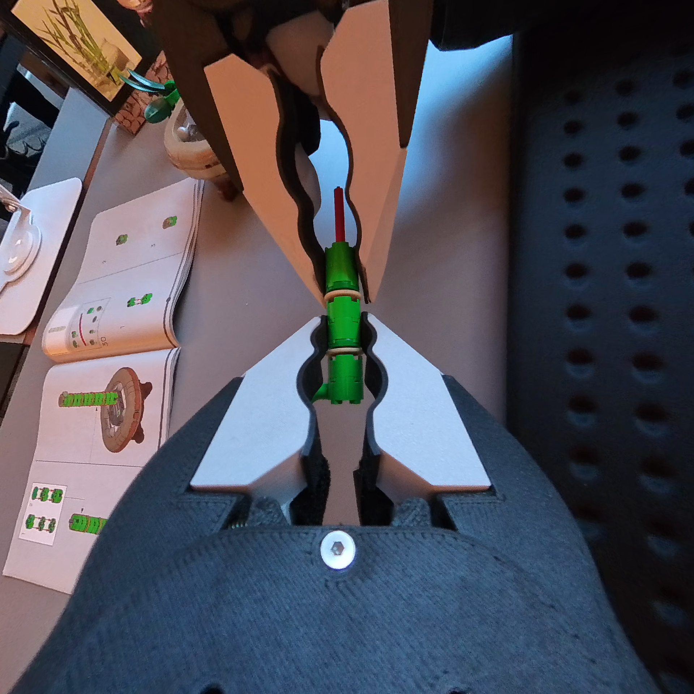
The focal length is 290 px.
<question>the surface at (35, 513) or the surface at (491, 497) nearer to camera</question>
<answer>surface at (491, 497)</answer>
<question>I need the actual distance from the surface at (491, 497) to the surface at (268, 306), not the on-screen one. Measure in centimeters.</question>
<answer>20.5</answer>
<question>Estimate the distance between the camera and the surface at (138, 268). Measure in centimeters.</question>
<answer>29.9</answer>
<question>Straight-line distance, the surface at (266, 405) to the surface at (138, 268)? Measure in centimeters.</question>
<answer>30.4</answer>
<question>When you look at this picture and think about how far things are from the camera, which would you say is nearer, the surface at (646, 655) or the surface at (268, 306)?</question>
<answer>surface at (646, 655)</answer>
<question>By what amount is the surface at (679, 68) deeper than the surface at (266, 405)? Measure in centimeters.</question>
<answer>6.4</answer>
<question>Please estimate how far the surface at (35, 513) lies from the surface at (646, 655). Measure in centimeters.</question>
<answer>42.8</answer>
